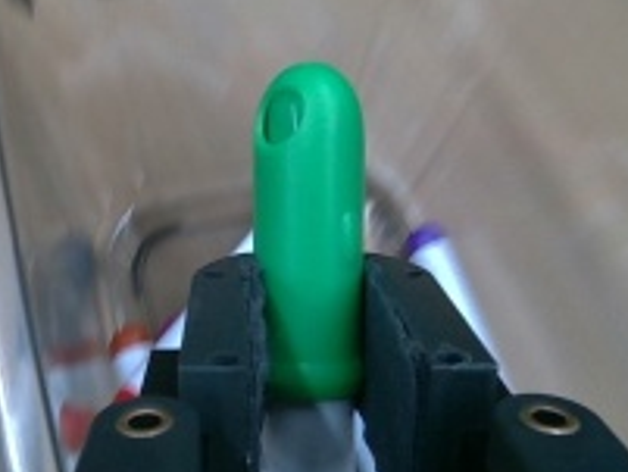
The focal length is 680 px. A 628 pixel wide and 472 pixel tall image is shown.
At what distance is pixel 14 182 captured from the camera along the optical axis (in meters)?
0.120

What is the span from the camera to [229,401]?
72 mm

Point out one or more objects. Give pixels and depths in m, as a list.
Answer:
- green-capped marker (310, 242): 0.101 m

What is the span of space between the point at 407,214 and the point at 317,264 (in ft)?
0.598

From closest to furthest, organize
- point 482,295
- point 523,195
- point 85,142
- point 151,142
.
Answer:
point 85,142, point 151,142, point 482,295, point 523,195

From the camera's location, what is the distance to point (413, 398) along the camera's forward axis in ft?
0.245

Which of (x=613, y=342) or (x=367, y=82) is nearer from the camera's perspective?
(x=367, y=82)

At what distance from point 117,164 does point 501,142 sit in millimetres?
163

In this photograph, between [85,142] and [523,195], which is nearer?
[85,142]

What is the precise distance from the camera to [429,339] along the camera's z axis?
0.079 meters

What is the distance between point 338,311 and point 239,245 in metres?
0.164

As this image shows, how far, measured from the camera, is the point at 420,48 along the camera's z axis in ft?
0.759

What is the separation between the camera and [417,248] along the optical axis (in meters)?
0.256

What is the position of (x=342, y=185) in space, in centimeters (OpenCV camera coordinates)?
(0.4, -0.7, 10.4)

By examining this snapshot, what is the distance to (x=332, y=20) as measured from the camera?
0.708 feet

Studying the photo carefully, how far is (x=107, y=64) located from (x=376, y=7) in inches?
3.33

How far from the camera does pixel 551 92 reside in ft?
0.671

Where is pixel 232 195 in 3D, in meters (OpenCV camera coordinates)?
(-0.033, -0.016, 0.267)
